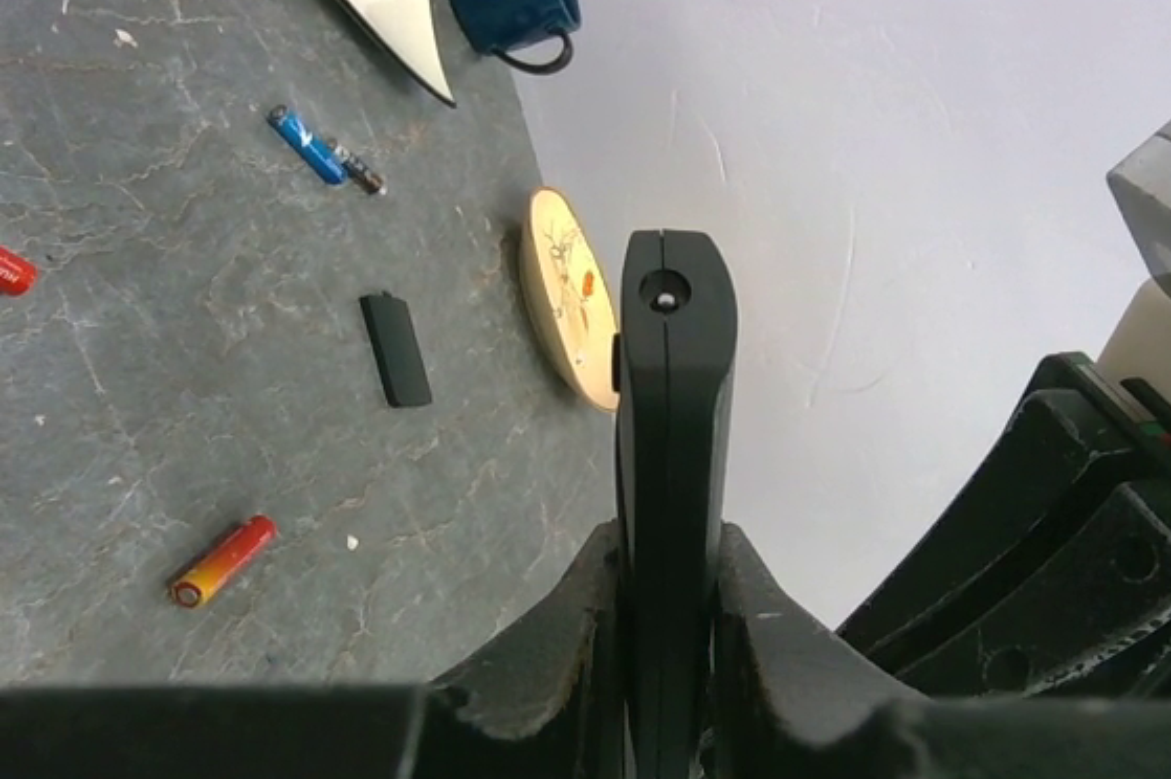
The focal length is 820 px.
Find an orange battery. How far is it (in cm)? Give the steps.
Position in the image: (202, 583)
Opposite edges: (179, 602), (270, 522)
Size in the image = √((270 - 179)² + (602 - 522)²) = 121 px
Actual size ≈ 4.0 cm
Depth = focal length × actual size / size in the image = 820 × 4.0 / 121 = 27.1 cm
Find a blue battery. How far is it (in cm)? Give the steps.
Position in the image: (285, 122)
Opposite edges: (273, 109), (344, 181)
Size in the image = √((344 - 273)² + (181 - 109)²) = 101 px
Actual size ≈ 4.4 cm
Depth = focal length × actual size / size in the image = 820 × 4.4 / 101 = 35.7 cm
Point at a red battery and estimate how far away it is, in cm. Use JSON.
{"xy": [15, 271], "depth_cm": 21.6}
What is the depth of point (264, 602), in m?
0.285
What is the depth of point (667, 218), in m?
0.796
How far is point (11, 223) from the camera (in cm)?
22.8
